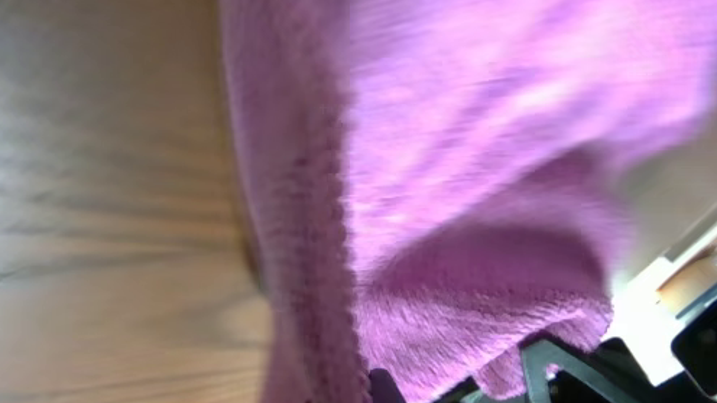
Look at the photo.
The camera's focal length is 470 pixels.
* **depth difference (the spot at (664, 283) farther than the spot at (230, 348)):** 958 mm
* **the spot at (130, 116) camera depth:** 110 mm
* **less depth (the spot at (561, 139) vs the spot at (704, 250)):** The spot at (561, 139)
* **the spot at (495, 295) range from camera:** 216 mm
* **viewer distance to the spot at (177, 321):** 174 mm
